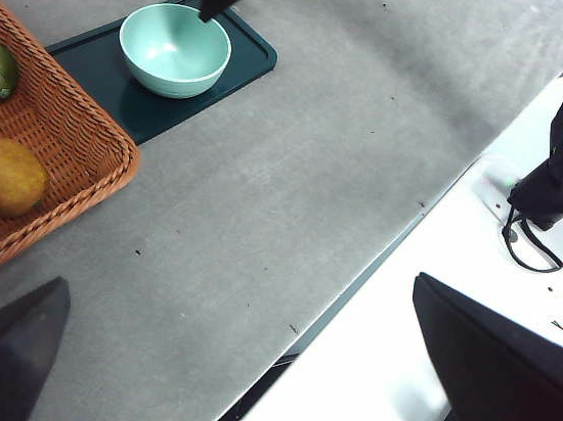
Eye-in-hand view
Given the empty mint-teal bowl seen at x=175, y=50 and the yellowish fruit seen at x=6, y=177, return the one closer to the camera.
The yellowish fruit is nearer the lens.

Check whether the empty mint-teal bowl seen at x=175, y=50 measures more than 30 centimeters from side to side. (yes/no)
No.

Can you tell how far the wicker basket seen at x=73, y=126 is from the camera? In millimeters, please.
About 446 millimeters from the camera.

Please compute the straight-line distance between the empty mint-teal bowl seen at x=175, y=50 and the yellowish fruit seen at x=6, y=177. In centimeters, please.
About 26.7 centimeters apart.

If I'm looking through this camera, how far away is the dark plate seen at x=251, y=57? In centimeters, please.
59.6 centimeters or so.

